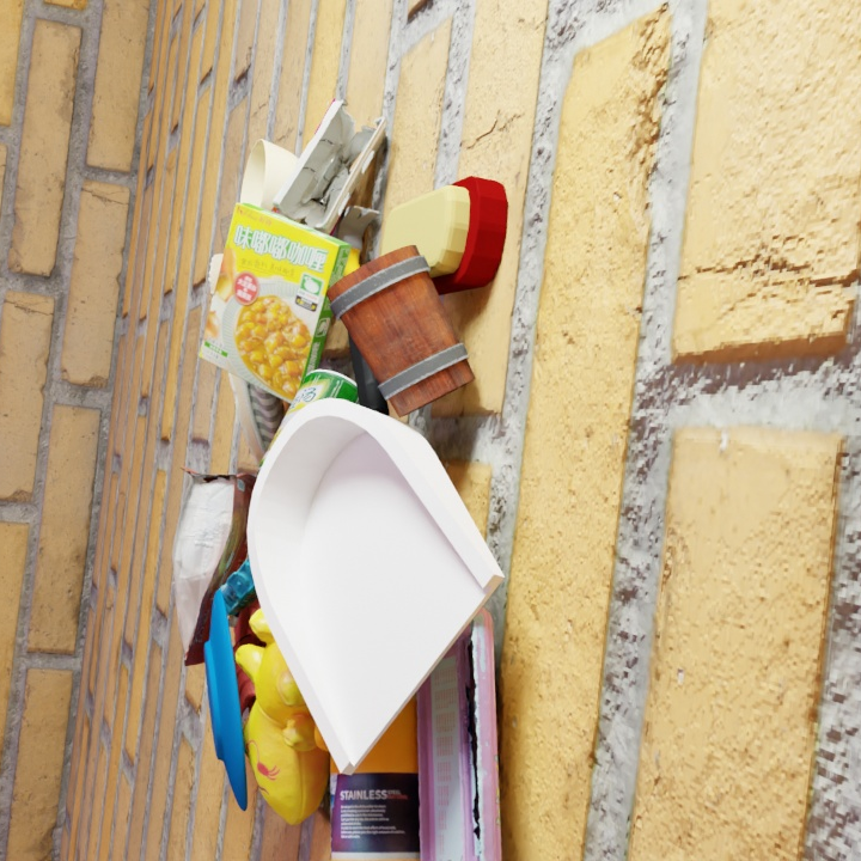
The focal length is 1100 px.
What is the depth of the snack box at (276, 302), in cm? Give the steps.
Edges: (294, 220), (247, 382)
Physical span across the view ≈ 16.8 cm
Apparent span = √((294 − 247)² + (382 − 220)²) = 169 px
Distance from the camera = focal length × physical span ÷ apparent span = 1100 × 16.8 ÷ 169 = 109.3 cm
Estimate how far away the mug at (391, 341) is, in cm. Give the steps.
Edges: (367, 262), (436, 400)
Physical span across the view ≈ 12.1 cm
Apparent span = √((436 − 367)² + (400 − 262)²) = 154 px
Distance from the camera = focal length × physical span ÷ apparent span = 1100 × 12.1 ÷ 154 = 86.4 cm
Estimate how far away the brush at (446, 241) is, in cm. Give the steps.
Edges: (380, 235), (506, 235)
Physical span across the view ≈ 10.3 cm
Apparent span = 506 − 380 = 126 px
Distance from the camera = focal length × physical span ÷ apparent span = 1100 × 10.3 ÷ 126 = 89.9 cm
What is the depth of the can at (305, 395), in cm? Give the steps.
Edges: (272, 438), (358, 395)
Physical span across the view ≈ 9.1 cm
Apparent span = √((358 − 272)² + (438 − 395)²) = 96 px
Distance from the camera = focal length × physical span ÷ apparent span = 1100 × 9.1 ÷ 96 = 104.3 cm
